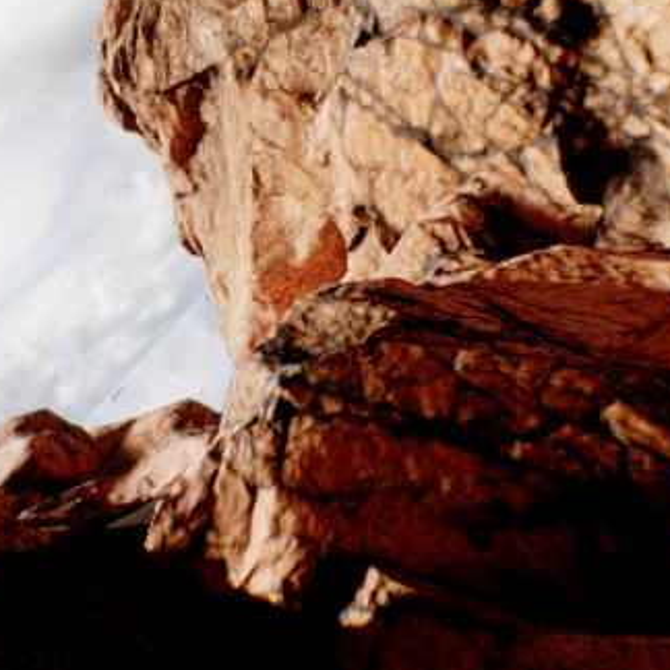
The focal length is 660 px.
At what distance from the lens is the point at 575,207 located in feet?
47.6

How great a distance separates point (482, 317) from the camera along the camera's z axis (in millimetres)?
10728

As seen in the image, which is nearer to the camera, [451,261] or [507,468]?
[507,468]

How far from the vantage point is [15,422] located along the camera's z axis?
54.6 metres

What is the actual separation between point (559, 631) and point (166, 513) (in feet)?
15.4

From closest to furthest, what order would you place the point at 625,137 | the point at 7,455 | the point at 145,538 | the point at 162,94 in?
the point at 145,538 → the point at 625,137 → the point at 162,94 → the point at 7,455

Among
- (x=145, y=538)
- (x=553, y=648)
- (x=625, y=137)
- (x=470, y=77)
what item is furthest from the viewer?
(x=470, y=77)

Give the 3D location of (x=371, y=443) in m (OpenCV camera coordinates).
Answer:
(0.39, 1.32, 8.62)

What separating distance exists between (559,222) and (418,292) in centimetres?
476

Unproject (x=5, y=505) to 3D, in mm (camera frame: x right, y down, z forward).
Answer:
(-22731, 11657, 43845)

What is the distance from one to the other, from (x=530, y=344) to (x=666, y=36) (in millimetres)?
7593

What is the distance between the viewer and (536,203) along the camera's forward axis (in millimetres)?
14901

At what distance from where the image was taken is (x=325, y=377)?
9.15 m

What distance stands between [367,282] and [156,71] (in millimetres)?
26485

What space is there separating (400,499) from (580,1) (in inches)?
469

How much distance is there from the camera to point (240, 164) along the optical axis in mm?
29493

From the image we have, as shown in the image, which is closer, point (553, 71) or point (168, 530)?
point (168, 530)

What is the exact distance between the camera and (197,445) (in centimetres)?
4402

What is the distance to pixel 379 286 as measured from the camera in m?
11.2

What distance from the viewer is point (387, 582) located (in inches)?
292

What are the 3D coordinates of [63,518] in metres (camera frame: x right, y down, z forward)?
(-4.82, 3.19, 11.40)

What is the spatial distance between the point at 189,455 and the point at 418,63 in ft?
110
